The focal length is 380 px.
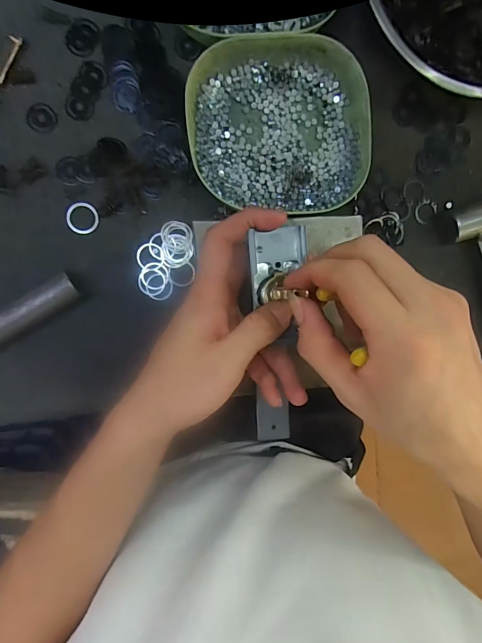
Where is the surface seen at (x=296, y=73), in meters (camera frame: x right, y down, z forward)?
(0.048, -0.213, 0.328)

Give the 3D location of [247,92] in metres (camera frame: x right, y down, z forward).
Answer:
(0.006, -0.195, 0.326)

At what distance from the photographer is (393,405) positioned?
0.20m

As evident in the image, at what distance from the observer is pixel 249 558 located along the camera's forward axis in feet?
0.95

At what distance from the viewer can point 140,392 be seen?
0.25 metres

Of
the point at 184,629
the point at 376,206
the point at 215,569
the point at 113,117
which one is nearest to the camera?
the point at 184,629

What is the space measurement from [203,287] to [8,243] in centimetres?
18.4

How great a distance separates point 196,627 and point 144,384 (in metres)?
0.16

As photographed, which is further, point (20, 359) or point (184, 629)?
point (20, 359)

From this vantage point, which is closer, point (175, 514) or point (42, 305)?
point (42, 305)

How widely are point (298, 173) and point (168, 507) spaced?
326 millimetres

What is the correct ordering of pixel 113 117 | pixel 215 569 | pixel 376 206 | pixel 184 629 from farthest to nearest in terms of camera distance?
pixel 376 206 > pixel 113 117 > pixel 215 569 > pixel 184 629

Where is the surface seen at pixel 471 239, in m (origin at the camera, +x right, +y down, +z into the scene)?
(0.213, -0.076, 0.352)

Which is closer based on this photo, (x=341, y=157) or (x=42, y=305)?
(x=42, y=305)

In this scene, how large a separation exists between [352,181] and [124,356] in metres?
0.25

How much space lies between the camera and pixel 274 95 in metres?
0.33

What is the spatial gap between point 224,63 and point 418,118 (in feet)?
0.60

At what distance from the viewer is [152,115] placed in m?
0.32

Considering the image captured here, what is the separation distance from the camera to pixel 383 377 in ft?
0.62

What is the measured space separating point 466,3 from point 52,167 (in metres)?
0.38

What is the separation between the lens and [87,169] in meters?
0.32

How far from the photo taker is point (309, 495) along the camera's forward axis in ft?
1.18

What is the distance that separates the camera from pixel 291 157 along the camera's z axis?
0.34 meters
